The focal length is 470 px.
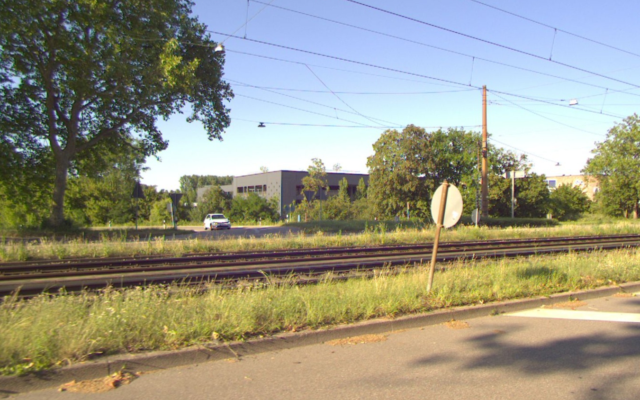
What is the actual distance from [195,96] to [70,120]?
685 centimetres

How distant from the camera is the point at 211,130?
32.0m

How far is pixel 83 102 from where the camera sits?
2660 centimetres

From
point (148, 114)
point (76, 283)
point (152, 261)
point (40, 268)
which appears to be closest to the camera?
point (76, 283)

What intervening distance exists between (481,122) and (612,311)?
3678 centimetres

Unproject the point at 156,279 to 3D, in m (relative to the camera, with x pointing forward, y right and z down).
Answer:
(8.21, -2.92, 1.36)

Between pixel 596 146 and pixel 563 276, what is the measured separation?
234 feet

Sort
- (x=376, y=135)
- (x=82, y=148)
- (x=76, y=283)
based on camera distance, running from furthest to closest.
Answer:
(x=376, y=135) → (x=82, y=148) → (x=76, y=283)

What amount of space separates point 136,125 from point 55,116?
511 centimetres

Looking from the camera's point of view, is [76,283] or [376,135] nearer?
[76,283]

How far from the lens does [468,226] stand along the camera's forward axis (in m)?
19.0

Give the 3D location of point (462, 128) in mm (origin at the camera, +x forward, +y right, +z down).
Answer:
(63168, 19096, -9304)

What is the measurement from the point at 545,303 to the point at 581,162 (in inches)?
2802

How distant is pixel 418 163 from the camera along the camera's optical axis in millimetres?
55918

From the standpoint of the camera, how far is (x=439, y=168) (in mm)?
59208

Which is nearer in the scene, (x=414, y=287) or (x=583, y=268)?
(x=414, y=287)

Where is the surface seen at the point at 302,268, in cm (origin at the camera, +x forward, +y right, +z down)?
(989, -38, 141)

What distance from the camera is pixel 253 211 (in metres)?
73.8

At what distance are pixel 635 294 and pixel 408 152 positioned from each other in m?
49.9

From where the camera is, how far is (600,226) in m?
24.2

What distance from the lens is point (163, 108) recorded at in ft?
104

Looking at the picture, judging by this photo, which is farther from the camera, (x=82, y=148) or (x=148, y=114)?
(x=148, y=114)

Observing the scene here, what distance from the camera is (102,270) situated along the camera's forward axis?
9.09 metres
